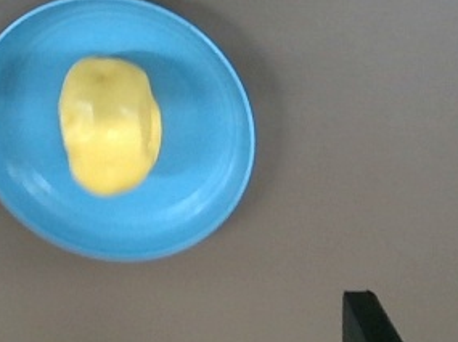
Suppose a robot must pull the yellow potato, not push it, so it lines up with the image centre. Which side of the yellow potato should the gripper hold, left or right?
Right

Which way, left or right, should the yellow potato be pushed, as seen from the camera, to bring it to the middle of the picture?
Right

